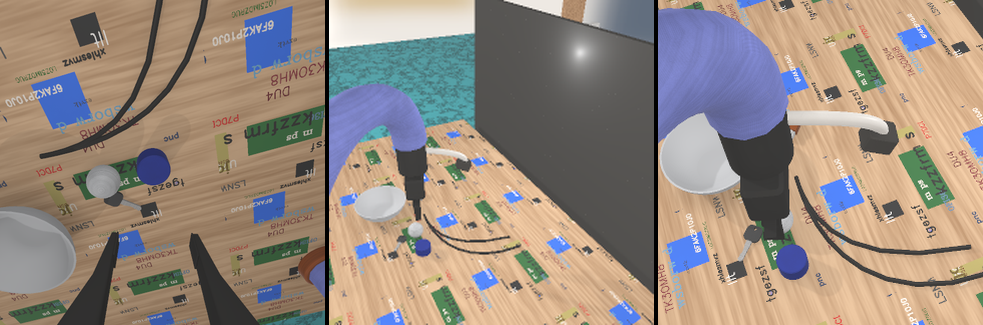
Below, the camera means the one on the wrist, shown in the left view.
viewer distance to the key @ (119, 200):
0.29 m.
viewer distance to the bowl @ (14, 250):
0.29 m.
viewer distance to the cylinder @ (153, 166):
0.24 m.
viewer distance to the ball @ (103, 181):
0.23 m.
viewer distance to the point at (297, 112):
0.27 m.
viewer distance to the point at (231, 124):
0.26 m.
